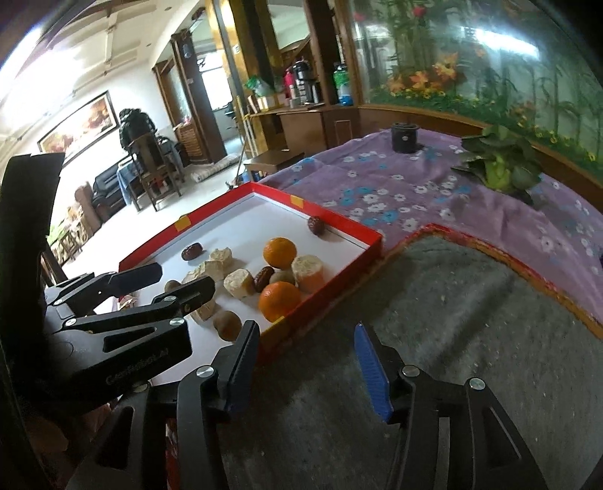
Determine the physical width of the orange at (279,298). Measure in cm.
Answer: 3.3
For this image, determine the depth of the orange at (279,298). Measure in cm.
Answer: 17.4
